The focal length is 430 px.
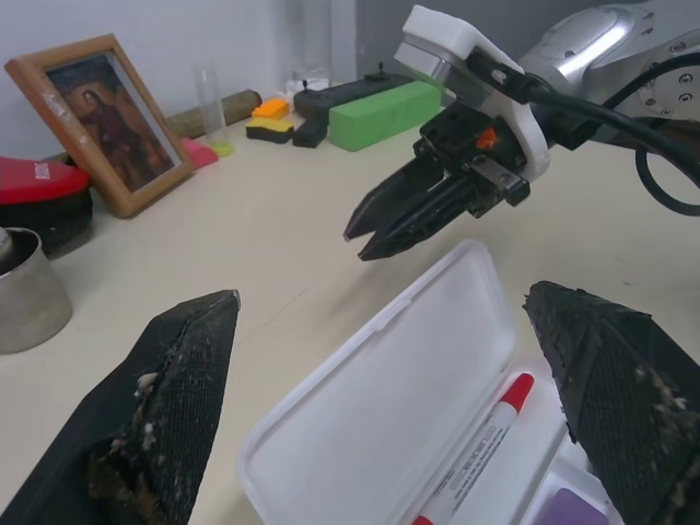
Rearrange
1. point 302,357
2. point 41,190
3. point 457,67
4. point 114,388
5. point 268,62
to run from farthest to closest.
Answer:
point 268,62, point 41,190, point 302,357, point 457,67, point 114,388

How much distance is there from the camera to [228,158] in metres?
0.628

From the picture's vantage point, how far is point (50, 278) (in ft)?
1.115

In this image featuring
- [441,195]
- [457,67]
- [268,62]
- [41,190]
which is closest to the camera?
[457,67]

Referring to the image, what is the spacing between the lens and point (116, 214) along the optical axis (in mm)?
508

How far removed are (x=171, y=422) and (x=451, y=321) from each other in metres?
0.216

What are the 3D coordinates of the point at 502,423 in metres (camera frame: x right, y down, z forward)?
(0.093, 0.097, 0.266)

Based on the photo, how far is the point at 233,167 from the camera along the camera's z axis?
23.77 inches

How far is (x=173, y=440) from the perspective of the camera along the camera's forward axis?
0.217ft

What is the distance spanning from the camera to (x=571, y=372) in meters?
0.085

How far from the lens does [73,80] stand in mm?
463

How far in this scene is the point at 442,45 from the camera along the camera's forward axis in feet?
0.638

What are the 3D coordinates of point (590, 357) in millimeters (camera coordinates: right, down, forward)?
(43, 17, 78)

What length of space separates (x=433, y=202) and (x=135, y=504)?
8.51 inches

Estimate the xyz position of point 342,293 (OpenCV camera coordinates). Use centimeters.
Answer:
(-0.7, 2.4, 37.7)

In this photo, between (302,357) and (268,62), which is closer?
(302,357)

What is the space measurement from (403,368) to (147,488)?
0.186 m

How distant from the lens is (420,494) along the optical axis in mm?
237

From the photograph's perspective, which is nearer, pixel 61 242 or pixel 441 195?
pixel 441 195

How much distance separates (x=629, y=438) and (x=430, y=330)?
0.182 meters

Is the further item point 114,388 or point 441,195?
point 441,195

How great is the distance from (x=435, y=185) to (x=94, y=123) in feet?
1.330

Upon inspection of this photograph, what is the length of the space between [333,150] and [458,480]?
0.496 m
